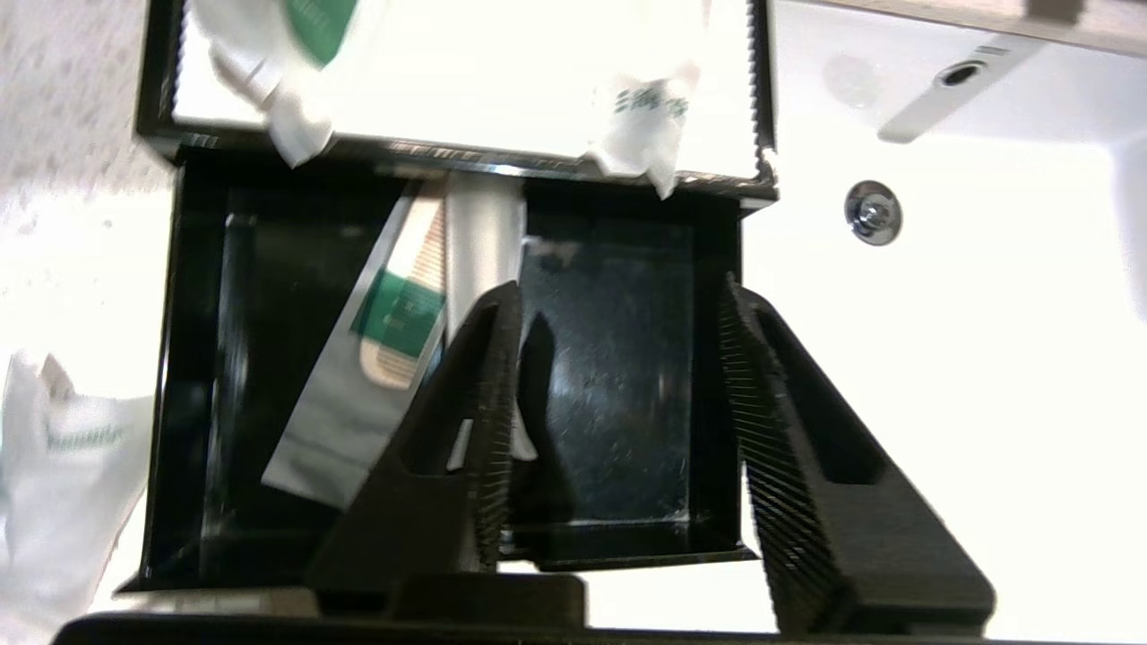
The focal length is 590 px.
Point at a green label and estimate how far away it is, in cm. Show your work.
Location: (396, 319)
Endpoints: (365, 298), (432, 329)
Span in pixels = √((432 − 365)² + (329 − 298)²) = 74 px
Physical span ≈ 2.8 cm
Distance from the camera = focal length × physical span / span in pixels = 590 × 2.8 / 74 = 22.3 cm
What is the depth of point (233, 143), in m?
0.177
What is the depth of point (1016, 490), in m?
0.435
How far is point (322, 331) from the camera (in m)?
0.225
